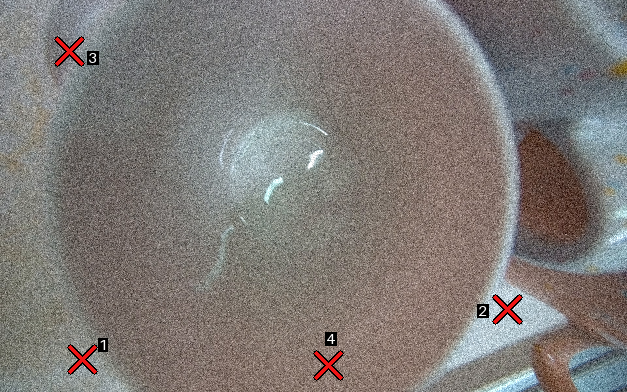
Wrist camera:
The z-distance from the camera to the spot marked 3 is 11 centimeters.
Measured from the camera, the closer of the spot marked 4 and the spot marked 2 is the spot marked 4.
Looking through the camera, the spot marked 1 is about 14 centimeters away.
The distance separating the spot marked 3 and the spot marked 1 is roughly 17 centimeters.
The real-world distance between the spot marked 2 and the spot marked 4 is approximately 15 centimeters.
